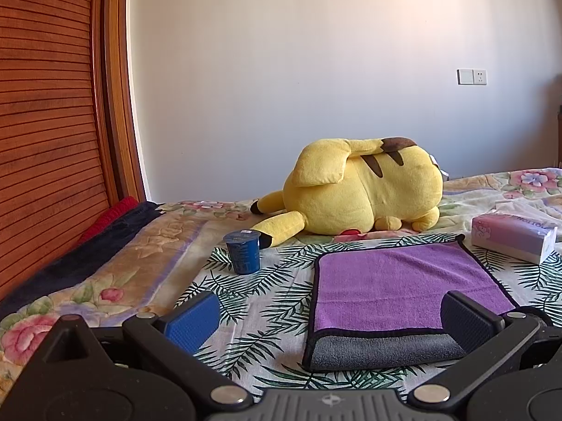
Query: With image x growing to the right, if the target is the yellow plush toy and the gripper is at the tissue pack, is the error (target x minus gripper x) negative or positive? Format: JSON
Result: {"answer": "negative"}
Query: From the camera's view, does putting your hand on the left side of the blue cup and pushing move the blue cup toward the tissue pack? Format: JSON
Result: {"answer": "yes"}
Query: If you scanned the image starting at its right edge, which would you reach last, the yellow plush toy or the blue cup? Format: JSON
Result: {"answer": "the blue cup"}
